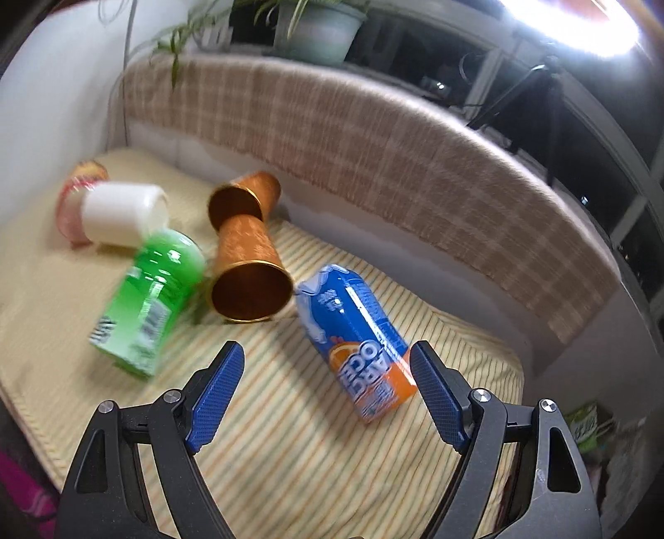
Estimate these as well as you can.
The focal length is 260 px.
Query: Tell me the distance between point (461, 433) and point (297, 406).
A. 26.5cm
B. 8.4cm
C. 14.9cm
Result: C
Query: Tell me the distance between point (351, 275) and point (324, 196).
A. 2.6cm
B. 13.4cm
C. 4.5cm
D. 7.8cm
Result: B
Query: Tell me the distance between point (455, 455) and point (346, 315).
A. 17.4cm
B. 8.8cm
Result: A
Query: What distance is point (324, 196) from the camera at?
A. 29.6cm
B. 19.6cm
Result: A
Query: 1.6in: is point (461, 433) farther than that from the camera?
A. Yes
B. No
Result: A
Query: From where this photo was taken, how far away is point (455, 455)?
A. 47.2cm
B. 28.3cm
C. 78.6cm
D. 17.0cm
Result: D
